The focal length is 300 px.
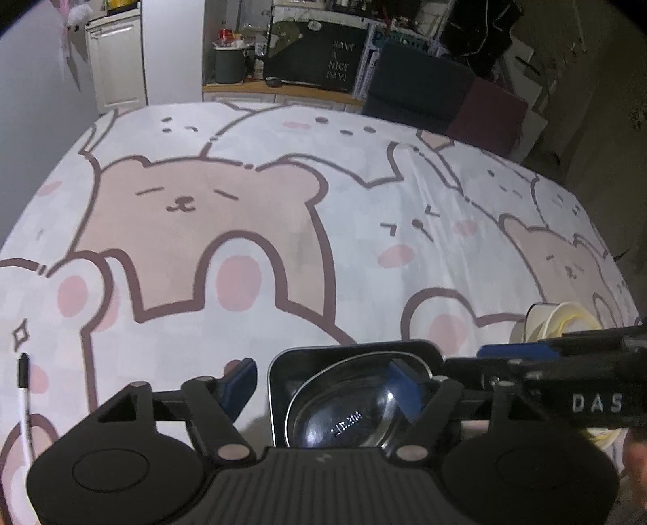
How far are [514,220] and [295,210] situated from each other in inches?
15.12

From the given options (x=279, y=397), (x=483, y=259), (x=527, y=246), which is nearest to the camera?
(x=279, y=397)

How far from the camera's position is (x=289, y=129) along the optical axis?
1.450 ft

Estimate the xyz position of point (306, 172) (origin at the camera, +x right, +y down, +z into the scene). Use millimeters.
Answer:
(-23, -166, 385)

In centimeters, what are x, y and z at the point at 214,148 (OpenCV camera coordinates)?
(-15.9, -21.5, 38.4)

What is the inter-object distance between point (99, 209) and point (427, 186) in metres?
0.465

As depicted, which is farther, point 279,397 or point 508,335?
point 508,335

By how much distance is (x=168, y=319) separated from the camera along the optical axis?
24.5 centimetres

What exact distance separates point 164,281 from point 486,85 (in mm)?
2089

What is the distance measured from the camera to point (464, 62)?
136.6 centimetres

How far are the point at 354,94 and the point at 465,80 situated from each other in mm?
1100

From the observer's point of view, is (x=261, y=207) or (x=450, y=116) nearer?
(x=261, y=207)

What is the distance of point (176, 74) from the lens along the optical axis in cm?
144.4

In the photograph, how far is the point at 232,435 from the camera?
6.8cm

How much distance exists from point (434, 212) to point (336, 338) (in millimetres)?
246

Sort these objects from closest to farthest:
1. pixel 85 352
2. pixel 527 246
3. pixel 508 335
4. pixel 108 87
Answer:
pixel 85 352
pixel 508 335
pixel 527 246
pixel 108 87

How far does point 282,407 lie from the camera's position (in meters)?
0.184

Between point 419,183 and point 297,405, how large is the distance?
37.7 centimetres

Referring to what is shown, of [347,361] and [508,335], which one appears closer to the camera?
[347,361]

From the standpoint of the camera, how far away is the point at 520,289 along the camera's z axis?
35.3cm

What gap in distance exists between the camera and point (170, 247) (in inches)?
11.16

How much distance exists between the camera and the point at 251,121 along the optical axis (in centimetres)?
44.1

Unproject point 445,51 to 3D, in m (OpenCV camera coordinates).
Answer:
(0.779, -1.557, 1.330)
